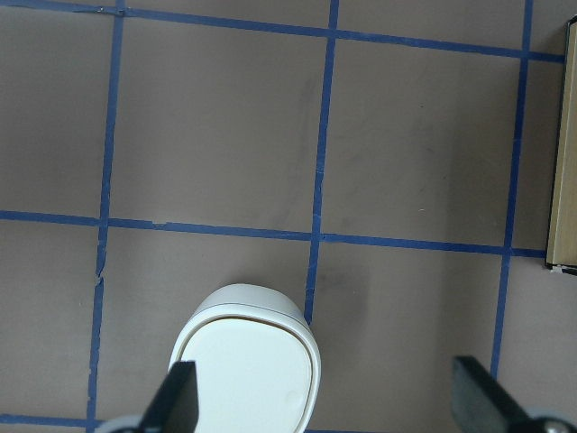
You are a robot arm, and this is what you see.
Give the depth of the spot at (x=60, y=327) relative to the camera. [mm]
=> 477
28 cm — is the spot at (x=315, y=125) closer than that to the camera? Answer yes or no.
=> No
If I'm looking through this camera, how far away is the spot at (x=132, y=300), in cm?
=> 48.1
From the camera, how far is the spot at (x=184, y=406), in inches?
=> 5.0
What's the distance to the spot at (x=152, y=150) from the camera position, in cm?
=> 47.2
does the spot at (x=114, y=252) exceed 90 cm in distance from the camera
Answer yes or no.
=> No
